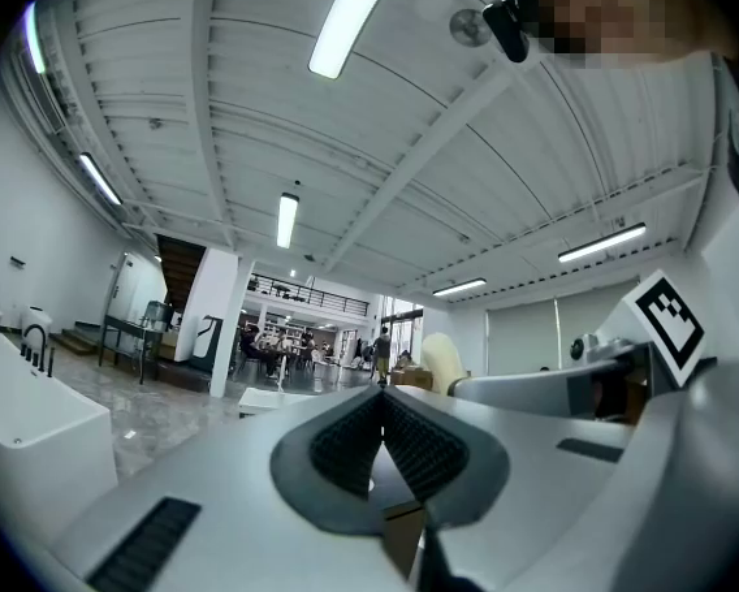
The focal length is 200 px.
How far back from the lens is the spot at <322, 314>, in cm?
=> about 546.7 cm
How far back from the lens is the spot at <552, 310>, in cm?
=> about 328.0 cm
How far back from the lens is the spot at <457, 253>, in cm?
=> about 294.8 cm
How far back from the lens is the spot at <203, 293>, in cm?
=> about 332.9 cm
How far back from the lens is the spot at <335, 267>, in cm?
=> about 413.1 cm
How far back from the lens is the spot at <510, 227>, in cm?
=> about 210.8 cm
